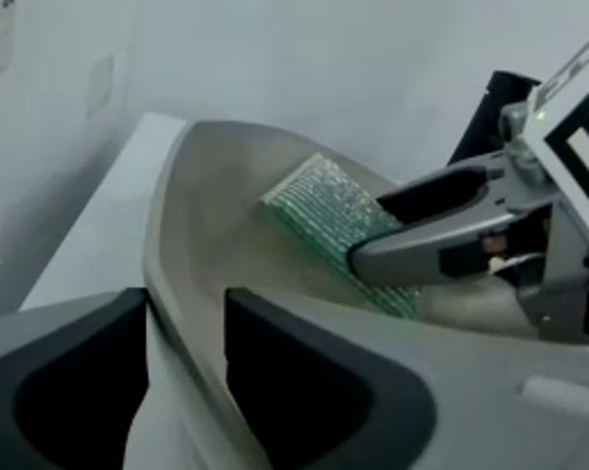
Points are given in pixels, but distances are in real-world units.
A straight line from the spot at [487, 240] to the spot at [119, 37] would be 346 mm long.
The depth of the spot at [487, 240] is 185 mm.
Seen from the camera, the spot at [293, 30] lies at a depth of 340 mm.
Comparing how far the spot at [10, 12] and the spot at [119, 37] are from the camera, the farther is the spot at [119, 37].
